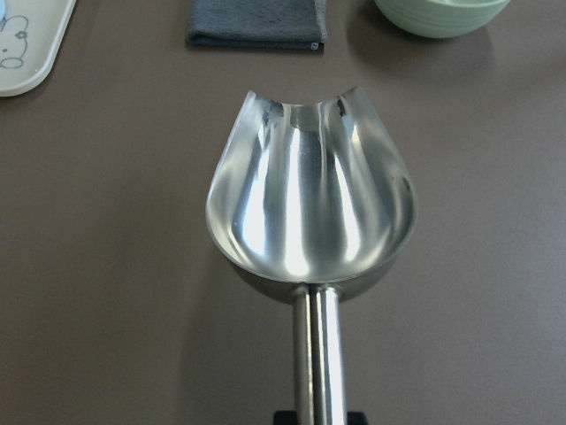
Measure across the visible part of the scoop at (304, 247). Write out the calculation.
Actual size: about 7.6 cm
Edges: (206, 213), (382, 274)
Size in the image = sqrt((382 - 206)^2 + (274 - 213)^2) = 186 px
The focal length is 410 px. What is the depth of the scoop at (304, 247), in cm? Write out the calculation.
Depth = focal length * actual size / size in the image = 410 * 7.6 / 186 = 16.8 cm
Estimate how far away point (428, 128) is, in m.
0.331
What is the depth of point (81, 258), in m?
0.270
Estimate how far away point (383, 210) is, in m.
0.176
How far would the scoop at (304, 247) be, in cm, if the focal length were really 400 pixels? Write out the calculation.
Depth = focal length * actual size / size in the image = 400 * 7.6 / 186 = 16.3 cm
